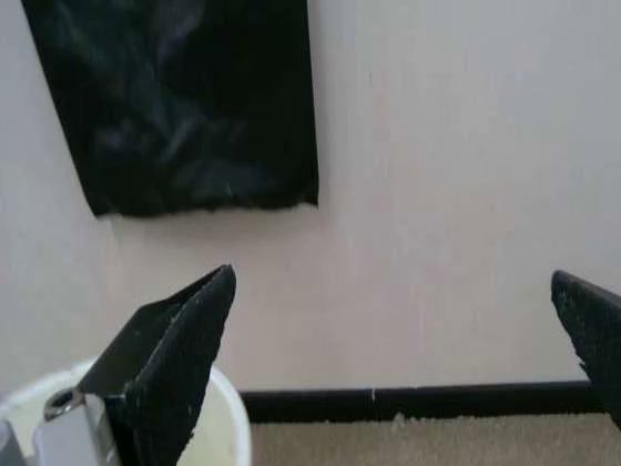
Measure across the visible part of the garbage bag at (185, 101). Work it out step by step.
True size: about 32.7 cm
Opposite edges: (56, 110), (312, 94)
Size in pixels = sqrt((312 - 56)^2 + (110 - 94)^2) = 256 px
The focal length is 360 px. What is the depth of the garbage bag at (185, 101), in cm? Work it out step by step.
Distance from the camera = focal length * true size / size in pixels = 360 * 32.7 / 256 = 46.0 cm
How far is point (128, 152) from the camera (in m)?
0.466
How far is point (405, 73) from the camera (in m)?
0.471
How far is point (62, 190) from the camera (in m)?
0.531
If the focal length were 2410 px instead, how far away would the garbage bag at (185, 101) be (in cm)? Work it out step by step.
Distance from the camera = focal length * true size / size in pixels = 2410 * 32.7 / 256 = 307.8 cm
